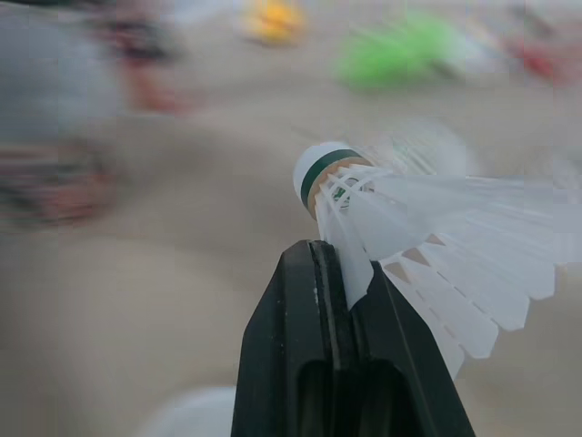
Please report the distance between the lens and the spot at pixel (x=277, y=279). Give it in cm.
about 7.3 cm
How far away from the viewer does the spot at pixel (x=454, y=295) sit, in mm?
about 106 mm
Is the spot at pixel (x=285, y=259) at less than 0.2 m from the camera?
yes
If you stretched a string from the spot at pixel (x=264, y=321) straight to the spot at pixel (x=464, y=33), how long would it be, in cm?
about 38.4 cm
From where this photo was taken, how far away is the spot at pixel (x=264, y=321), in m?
about 0.066 m
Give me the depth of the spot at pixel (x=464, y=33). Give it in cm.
about 34.5 cm
